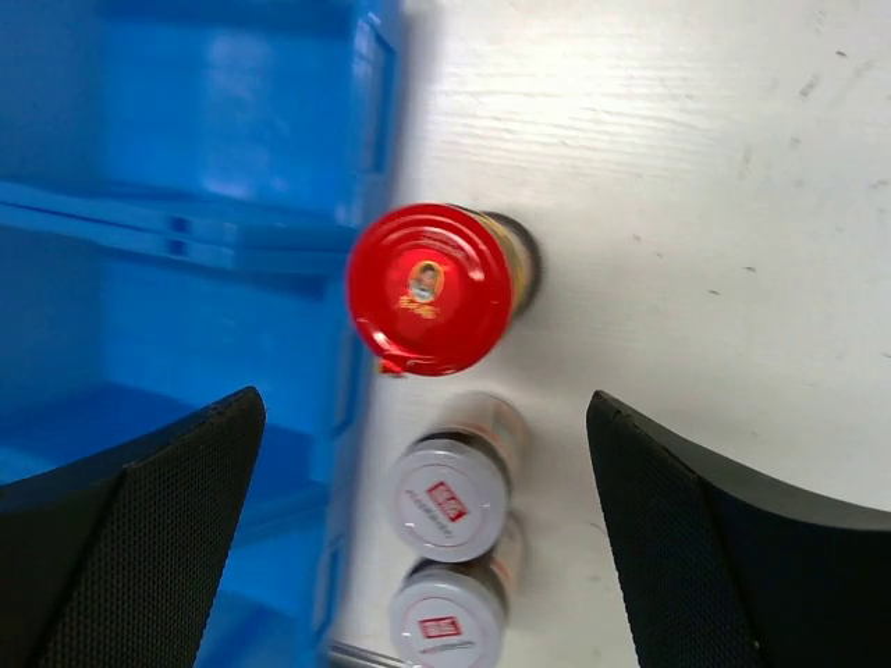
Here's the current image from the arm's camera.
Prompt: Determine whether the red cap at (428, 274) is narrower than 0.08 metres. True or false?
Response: True

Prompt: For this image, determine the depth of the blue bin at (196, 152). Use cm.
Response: 36.4 centimetres

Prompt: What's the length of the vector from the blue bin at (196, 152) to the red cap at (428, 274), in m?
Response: 0.250 metres

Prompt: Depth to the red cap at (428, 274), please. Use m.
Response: 0.203 metres

